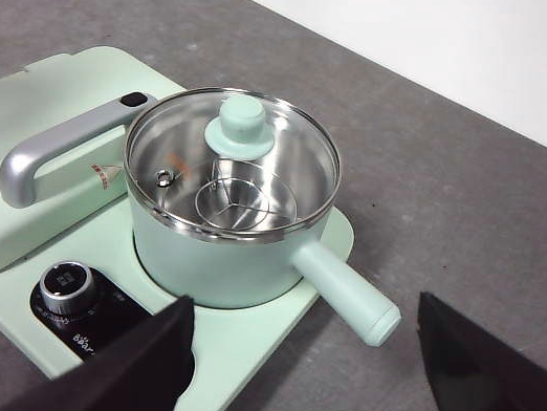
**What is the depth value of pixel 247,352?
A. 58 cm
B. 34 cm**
B

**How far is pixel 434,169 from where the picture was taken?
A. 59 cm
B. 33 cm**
A

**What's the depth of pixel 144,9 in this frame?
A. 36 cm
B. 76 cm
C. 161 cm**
B

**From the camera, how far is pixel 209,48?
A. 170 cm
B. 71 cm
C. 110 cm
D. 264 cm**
B

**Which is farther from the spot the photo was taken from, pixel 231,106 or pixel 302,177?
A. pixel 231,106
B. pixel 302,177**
B

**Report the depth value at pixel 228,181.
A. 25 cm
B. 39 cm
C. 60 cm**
B

